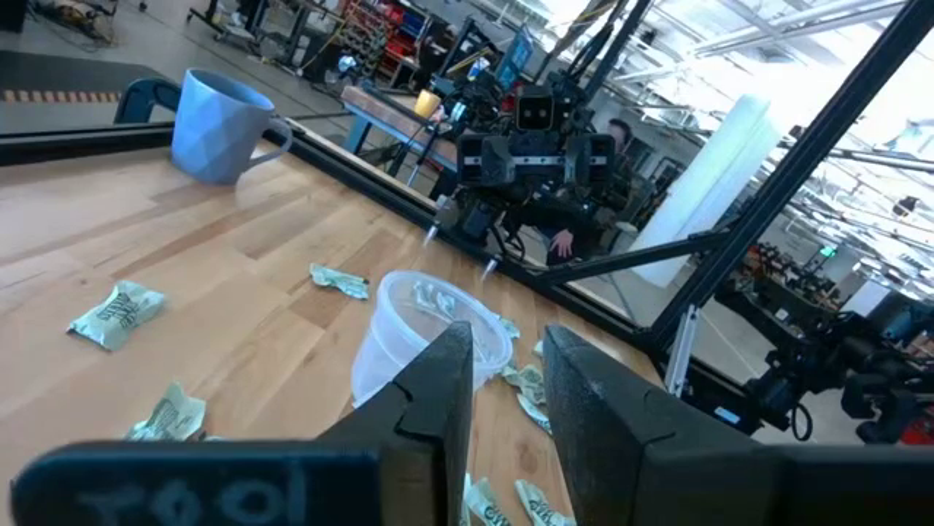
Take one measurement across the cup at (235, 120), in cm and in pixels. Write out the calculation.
Physical size ≈ 11.9 cm
Endpoints: (222, 183), (243, 84)
Apparent size = √((243 - 222)² + (183 - 84)²) = 101 px
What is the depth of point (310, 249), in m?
0.506
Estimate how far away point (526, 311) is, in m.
0.682
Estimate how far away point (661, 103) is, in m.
4.415
